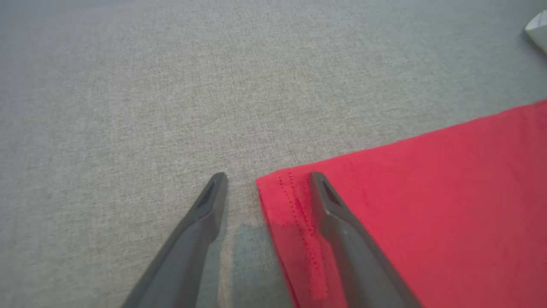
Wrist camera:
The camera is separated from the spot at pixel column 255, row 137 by 12.5 cm.
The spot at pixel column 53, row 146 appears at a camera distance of 12.0 cm.
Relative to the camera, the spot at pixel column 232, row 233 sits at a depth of 10.1 cm.
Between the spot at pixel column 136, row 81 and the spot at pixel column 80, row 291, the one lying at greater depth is the spot at pixel column 136, row 81.
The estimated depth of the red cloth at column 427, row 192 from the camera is 10.7 cm.
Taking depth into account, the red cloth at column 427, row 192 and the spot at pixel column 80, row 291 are 17.1 cm apart.
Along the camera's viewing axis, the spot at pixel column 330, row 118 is 13.2 cm out.
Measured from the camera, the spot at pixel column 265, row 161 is 11.8 cm away.
